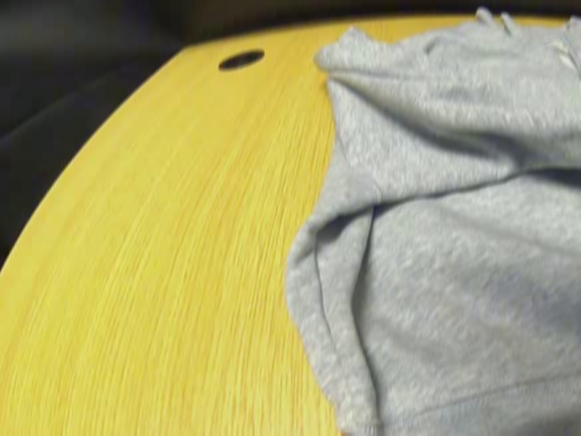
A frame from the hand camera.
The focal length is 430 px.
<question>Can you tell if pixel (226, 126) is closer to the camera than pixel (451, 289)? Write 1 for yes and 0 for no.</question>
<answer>0</answer>
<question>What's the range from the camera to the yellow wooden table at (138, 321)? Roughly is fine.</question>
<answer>23 cm.</answer>
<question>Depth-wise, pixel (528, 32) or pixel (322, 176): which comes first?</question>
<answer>Pixel (322, 176) is nearer.</answer>
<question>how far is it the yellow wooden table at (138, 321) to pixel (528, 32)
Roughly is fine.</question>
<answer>It's about 46 cm.</answer>
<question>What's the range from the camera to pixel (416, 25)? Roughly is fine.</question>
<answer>Maybe 45 cm.</answer>
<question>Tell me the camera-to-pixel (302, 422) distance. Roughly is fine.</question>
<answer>Somewhere near 16 cm.</answer>
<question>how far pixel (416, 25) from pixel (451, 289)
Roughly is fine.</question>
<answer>Close to 42 cm.</answer>
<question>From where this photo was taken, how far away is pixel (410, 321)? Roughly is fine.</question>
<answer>Close to 17 cm.</answer>
